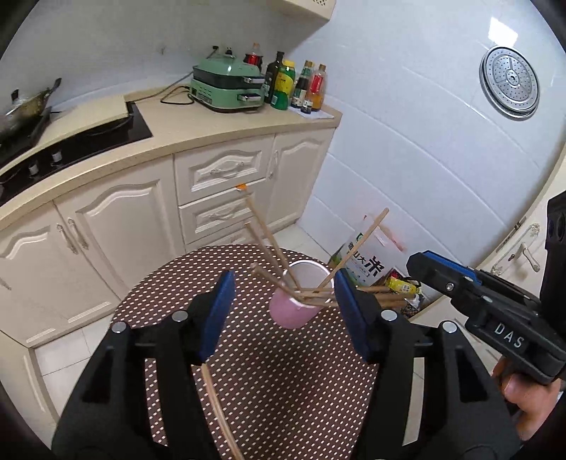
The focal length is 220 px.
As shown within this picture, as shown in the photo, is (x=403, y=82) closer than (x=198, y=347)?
No

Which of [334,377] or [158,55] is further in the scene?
[158,55]

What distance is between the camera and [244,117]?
0.741 m

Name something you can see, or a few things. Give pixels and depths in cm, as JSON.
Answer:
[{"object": "green appliance", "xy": [226, 88], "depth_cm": 66.2}, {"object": "pink cup", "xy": [294, 315], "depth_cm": 30.0}, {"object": "round brown dotted table", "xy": [283, 382], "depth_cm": 27.2}]

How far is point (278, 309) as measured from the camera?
31.9 cm

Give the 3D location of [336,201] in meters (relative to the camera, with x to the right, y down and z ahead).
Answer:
(0.296, -0.094, 1.207)

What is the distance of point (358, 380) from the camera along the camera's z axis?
288 mm

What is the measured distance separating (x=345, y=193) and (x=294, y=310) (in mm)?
947

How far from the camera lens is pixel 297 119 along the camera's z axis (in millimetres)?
850

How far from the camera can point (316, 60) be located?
3.029 feet

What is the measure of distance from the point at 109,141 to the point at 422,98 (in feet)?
3.692

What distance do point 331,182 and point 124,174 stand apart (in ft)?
3.275

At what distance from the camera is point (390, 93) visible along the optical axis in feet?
2.467

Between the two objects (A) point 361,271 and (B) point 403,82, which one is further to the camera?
(A) point 361,271

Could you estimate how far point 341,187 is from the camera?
1.147 m

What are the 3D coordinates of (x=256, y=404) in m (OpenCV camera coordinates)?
(-0.040, 0.278, 0.237)

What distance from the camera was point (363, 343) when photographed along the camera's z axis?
0.218 feet

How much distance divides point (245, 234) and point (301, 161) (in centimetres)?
47.4
